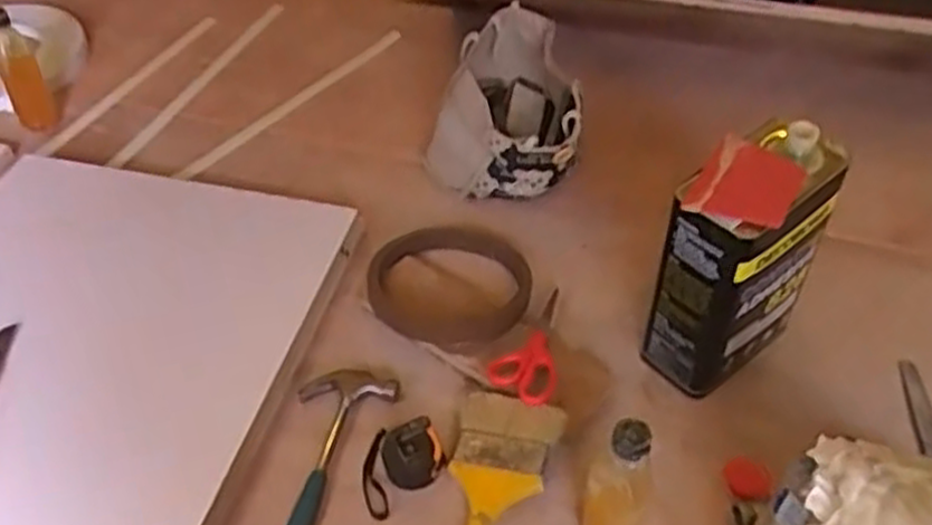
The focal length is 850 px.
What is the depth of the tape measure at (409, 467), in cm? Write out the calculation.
Opposite edges: (362, 490), (436, 433)
Actual size ≈ 9.1 cm
Apparent size = √((436 - 362)² + (490 - 433)²) = 93 px
Depth = focal length · actual size / apparent size = 850 · 9.1 / 93 = 83.2 cm
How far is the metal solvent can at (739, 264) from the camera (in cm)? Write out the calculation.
Opposite edges: (798, 120), (687, 394)
Actual size ≈ 29.8 cm
Apparent size = √((798 - 687)² + (394 - 120)²) = 296 px
Depth = focal length · actual size / apparent size = 850 · 29.8 / 296 = 85.6 cm
